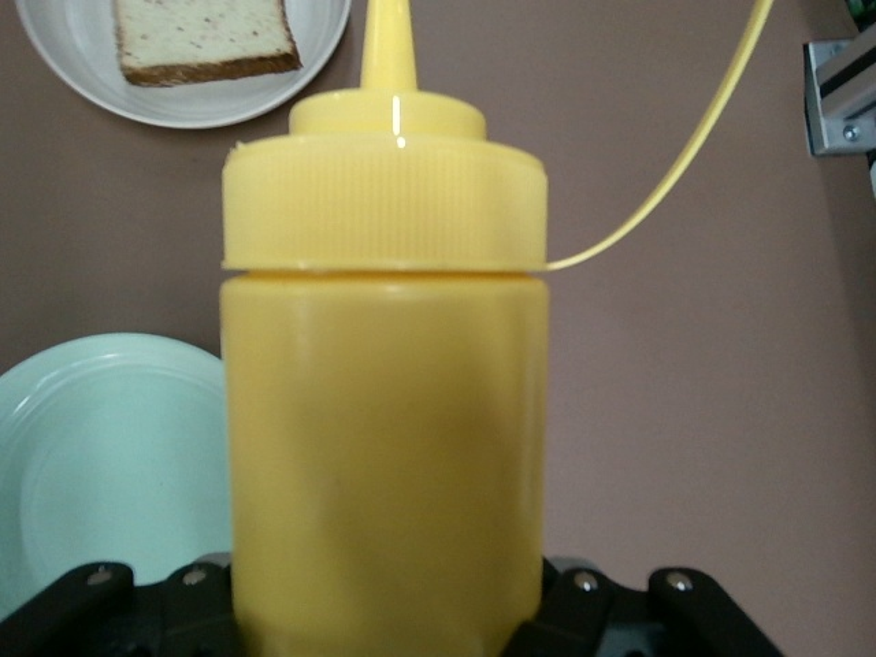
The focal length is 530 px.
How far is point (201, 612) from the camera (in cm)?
9.5
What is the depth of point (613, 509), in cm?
33.5
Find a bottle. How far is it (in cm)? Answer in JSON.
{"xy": [385, 311], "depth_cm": 7.8}
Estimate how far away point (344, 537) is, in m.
0.081
